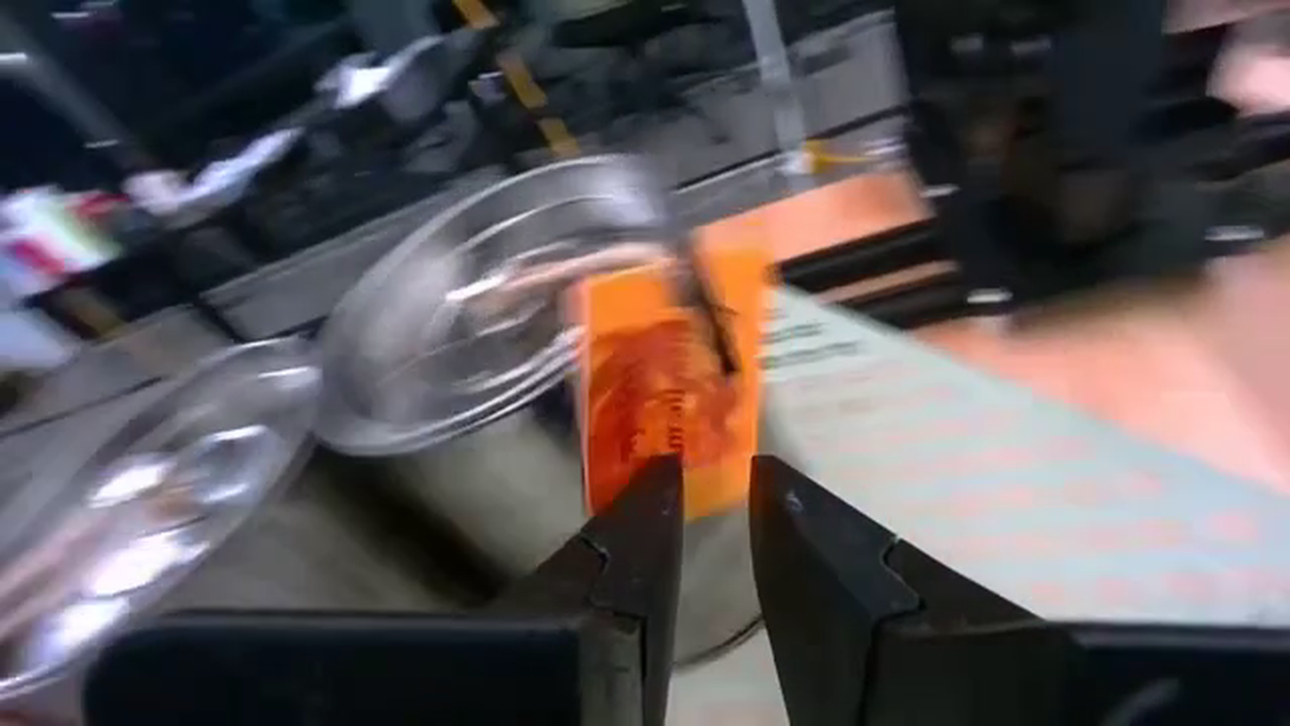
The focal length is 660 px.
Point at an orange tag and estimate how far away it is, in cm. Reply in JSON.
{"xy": [666, 406], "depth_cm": 10.6}
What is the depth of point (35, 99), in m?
2.284
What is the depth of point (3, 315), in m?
3.665
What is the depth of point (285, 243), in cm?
351.7
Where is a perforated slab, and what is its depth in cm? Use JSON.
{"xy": [1091, 523], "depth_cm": 13.2}
